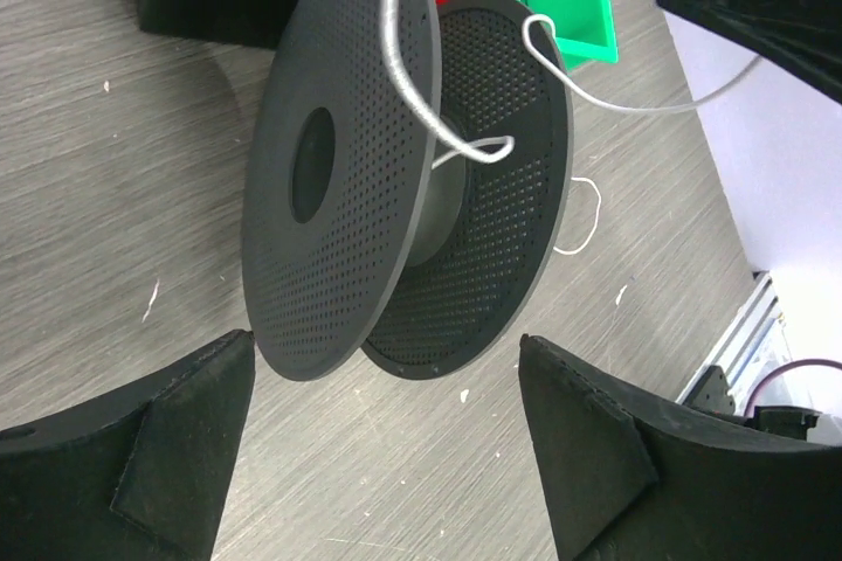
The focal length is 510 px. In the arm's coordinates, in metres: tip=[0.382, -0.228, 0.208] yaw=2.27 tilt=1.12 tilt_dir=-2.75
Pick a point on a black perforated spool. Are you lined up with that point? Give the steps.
Black perforated spool: at (457, 298)
Where the gripper would land if lowered straight down: (300, 349)
Offset right in the picture ≈ 0.070 m
Offset up in the picture ≈ 0.025 m
Picture right, in the arm's axes = (cos(yaw), sin(yaw)) = (cos(2.27), sin(2.27)) = (-0.644, 0.765)
Picture up, in the arm's axes = (-sin(yaw), cos(yaw)) = (-0.765, -0.644)
Move = offset right × picture right + offset up × picture up = 0.070 × (-0.644, 0.765) + 0.025 × (-0.765, -0.644) = (-0.064, 0.037) m
Goal = tip + move = (0.382, -0.228) + (-0.064, 0.037) = (0.318, -0.191) m
Distance to move = √((-0.064)² + 0.037²) = 0.074 m
Lined up (within 0.02 m)? 0.074 ≥ 0.02, so no
